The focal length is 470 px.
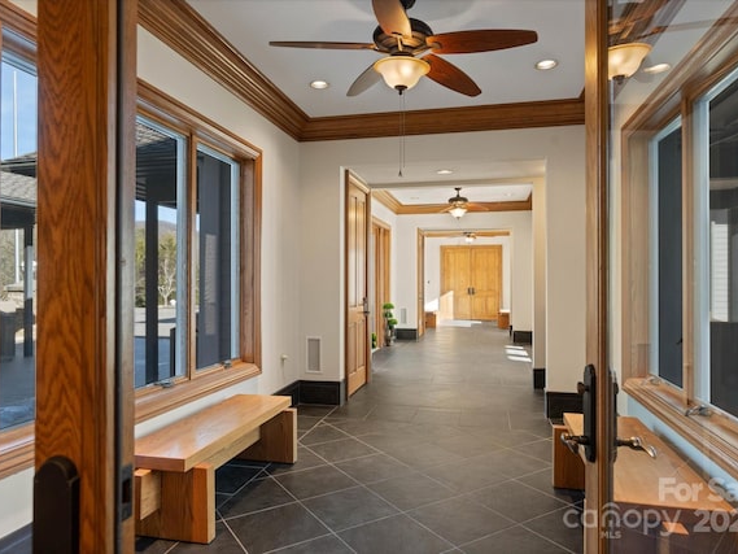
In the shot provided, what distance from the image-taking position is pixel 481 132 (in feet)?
15.2

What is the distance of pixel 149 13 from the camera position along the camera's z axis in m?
2.69

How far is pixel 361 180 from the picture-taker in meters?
5.66

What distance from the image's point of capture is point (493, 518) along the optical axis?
2.62m

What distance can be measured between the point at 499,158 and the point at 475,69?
1170 millimetres

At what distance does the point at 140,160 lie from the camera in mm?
2980

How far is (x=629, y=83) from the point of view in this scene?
129 cm

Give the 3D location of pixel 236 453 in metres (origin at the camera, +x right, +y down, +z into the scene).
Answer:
(-0.85, 1.14, 3.05)

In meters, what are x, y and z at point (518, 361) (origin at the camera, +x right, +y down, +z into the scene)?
(2.42, 1.37, 7.57)

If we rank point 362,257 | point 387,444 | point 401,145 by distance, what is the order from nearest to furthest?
point 387,444
point 401,145
point 362,257

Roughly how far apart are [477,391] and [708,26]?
4.75 meters

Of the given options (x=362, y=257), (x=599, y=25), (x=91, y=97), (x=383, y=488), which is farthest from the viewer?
(x=362, y=257)

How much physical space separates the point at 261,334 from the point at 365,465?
1.45 m

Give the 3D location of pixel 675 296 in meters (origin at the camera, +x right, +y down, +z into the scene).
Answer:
(0.93, 0.06, 1.42)

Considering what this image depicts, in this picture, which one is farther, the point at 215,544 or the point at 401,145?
the point at 401,145

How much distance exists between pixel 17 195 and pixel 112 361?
554mm

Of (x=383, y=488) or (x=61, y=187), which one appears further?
(x=383, y=488)

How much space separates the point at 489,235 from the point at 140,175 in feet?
38.1

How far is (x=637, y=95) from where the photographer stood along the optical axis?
4.40 ft

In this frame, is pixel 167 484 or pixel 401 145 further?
pixel 401 145

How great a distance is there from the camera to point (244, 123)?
3.90 m

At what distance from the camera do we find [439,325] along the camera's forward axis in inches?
548

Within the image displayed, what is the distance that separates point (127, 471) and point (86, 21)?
0.83m
